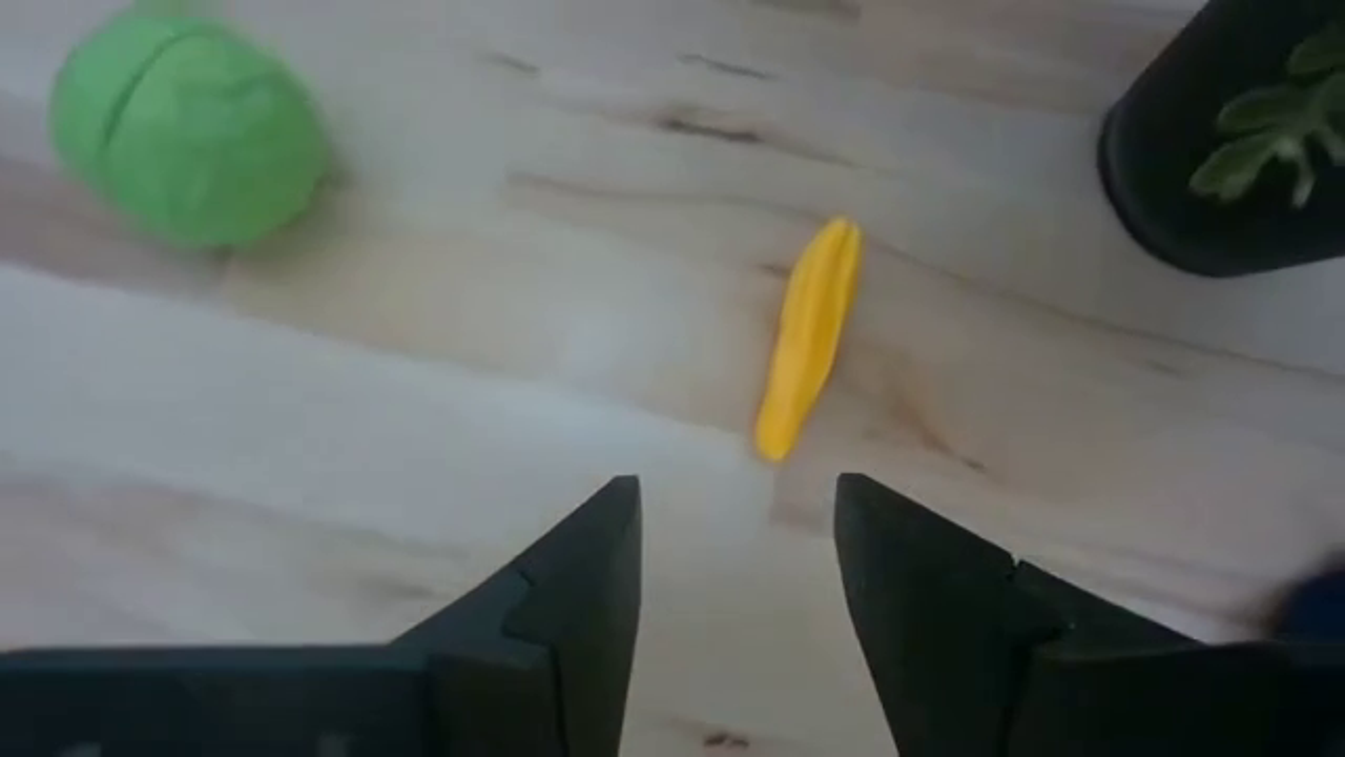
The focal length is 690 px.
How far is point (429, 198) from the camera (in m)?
0.182
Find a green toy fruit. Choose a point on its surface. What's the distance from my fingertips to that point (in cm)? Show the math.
Where the fingertips would meet: at (741, 500), depth ≈ 10.9 cm
Green toy fruit: at (190, 135), depth ≈ 14.2 cm
Forward = object depth − fingertip depth = 14.2 − 10.9 = 3.3 cm
Right of the fingertips ≈ -11.2 cm
Down from the fingertips ≈ -7.1 cm
Straight-line distance = √(forward² + right² + down²) = √(3.3² + (-11.2)² + (-7.1)²) = 13.7 cm
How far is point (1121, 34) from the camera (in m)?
0.207
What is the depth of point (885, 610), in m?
0.085
